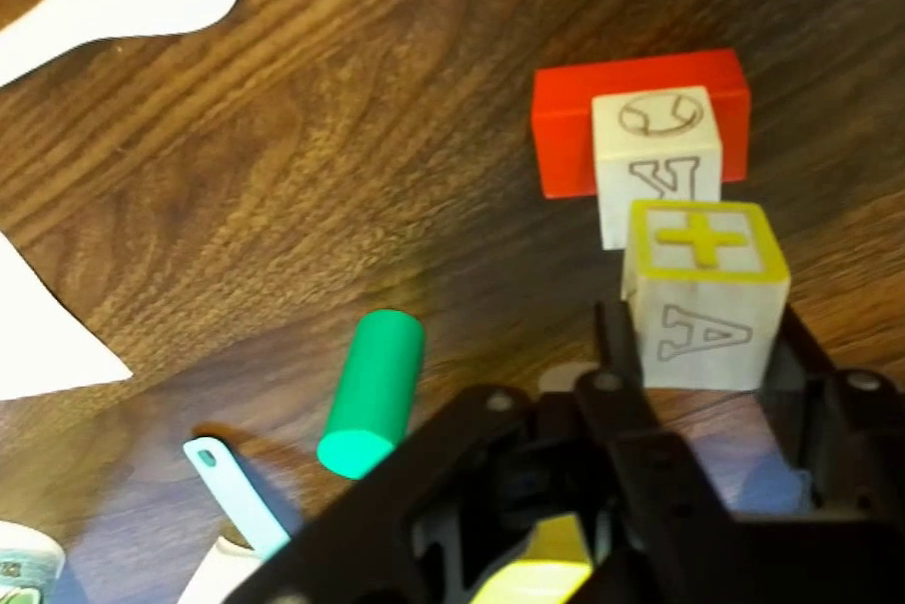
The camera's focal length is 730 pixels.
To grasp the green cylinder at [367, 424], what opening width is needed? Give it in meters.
0.027 meters.

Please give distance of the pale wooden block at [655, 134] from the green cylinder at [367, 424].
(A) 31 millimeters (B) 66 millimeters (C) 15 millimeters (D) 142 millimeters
(D)

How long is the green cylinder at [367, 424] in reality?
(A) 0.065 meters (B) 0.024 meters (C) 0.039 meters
(A)

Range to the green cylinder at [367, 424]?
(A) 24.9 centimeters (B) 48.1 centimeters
(A)

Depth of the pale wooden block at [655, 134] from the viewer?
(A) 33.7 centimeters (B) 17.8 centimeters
(B)

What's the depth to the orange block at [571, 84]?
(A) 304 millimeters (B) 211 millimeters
(B)

